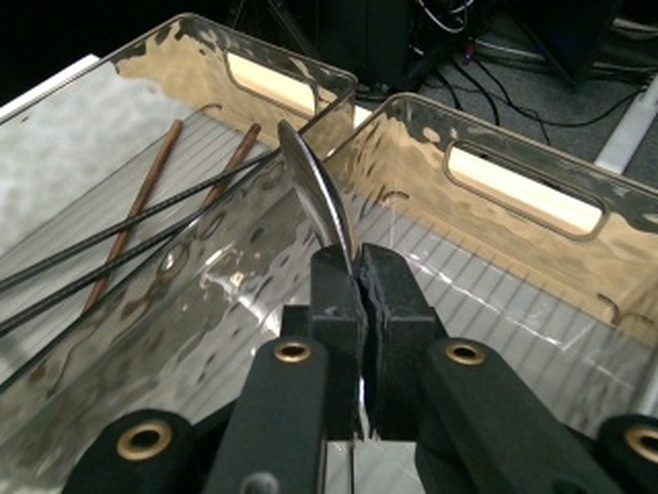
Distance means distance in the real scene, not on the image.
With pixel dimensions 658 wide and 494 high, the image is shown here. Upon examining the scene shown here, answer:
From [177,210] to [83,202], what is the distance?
0.240 ft

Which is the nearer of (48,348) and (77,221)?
(48,348)

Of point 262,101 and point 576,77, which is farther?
point 576,77

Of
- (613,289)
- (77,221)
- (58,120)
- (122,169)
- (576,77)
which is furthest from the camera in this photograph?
(576,77)

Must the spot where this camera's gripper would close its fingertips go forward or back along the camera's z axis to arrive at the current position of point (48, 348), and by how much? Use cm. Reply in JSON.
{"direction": "forward", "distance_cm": 4.9}

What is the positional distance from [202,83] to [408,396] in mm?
336

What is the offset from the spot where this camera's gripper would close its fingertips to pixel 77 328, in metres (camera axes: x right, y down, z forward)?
(-0.100, 0.025, 0.053)

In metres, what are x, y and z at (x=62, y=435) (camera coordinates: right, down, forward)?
(-0.100, 0.071, 0.163)

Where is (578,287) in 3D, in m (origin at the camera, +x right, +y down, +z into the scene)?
(0.134, 0.022, 0.246)

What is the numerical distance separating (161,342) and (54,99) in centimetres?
17.6

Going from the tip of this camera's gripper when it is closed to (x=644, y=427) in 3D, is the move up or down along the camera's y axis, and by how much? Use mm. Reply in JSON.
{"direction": "down", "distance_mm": 16}

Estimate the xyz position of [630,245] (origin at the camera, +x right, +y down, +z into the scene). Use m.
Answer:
(0.142, 0.000, 0.216)

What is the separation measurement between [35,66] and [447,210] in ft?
1.547

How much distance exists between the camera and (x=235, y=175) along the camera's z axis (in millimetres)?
313

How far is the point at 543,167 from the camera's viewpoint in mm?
219

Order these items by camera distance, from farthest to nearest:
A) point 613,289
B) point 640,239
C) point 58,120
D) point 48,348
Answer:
1. point 58,120
2. point 613,289
3. point 640,239
4. point 48,348

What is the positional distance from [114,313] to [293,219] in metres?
0.099

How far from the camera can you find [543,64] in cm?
148.1

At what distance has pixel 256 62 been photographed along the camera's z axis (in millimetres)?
298

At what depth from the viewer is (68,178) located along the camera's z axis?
0.977 ft

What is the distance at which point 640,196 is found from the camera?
0.198 m

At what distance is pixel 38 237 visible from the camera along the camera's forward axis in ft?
0.954

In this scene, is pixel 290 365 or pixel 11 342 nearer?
pixel 290 365

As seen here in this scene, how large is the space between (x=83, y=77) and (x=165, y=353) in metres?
0.188

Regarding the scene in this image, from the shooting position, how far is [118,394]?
0.614ft

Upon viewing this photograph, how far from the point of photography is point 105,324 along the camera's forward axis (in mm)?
175

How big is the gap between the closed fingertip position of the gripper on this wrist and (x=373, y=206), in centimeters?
18.5
